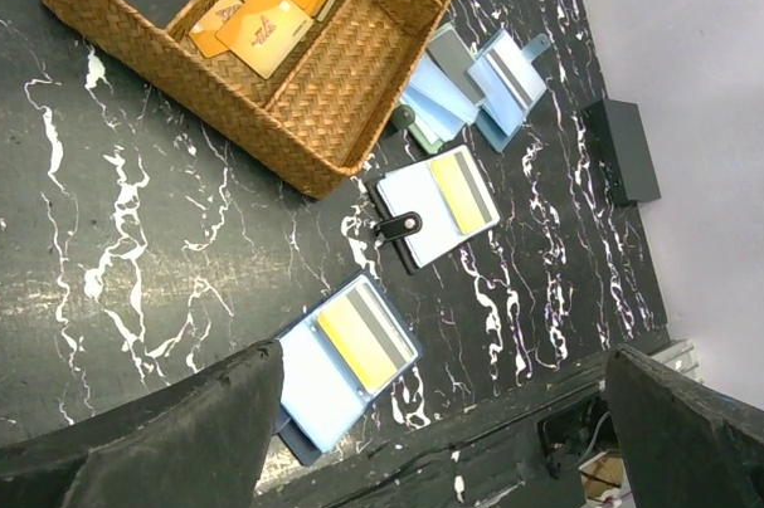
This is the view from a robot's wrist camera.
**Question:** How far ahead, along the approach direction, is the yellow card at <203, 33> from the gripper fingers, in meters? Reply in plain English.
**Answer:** The approach-axis offset between the TCP and the yellow card at <203, 33> is 0.378 m.

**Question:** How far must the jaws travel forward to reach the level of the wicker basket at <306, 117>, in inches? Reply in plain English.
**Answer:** The remaining forward travel before the fingers are even with the wicker basket at <306, 117> is 14.4 in.

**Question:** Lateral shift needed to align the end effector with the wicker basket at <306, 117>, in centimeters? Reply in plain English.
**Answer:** To line the gripper up with the wicker basket at <306, 117>, it needs to move 13.4 cm left.

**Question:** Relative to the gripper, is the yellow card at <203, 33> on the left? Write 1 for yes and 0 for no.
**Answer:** 1

